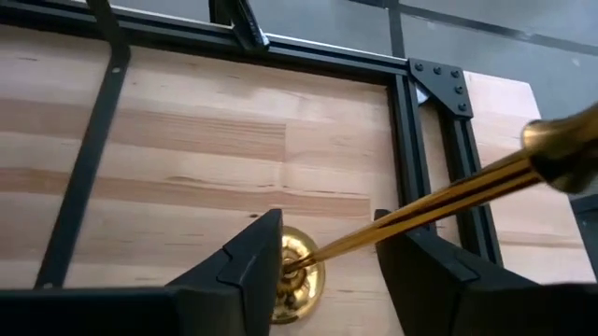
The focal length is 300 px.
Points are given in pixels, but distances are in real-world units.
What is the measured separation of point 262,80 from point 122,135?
0.127 meters

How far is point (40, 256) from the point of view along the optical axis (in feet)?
0.634

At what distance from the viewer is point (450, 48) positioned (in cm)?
172.9

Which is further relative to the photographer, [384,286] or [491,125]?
[491,125]

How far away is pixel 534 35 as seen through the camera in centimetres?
190.2

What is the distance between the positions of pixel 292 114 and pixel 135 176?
0.456 ft

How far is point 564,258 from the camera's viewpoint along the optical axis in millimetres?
272

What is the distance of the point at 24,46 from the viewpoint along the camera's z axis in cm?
24.7

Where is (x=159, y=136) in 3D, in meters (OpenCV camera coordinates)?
(-0.116, -0.026, 0.241)

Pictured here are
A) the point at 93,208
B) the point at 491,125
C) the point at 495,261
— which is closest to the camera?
the point at 93,208

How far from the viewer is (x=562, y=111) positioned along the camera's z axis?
1.641 m

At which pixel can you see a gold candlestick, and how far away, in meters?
(439, 203), 0.069 meters

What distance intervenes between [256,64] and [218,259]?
252mm

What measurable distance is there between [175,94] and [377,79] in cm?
19.2

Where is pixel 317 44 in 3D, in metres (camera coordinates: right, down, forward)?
(0.013, -0.122, 0.296)

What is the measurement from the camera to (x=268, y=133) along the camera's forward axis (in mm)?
264

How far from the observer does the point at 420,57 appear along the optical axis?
1.641m

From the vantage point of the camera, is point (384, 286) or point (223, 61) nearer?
point (384, 286)
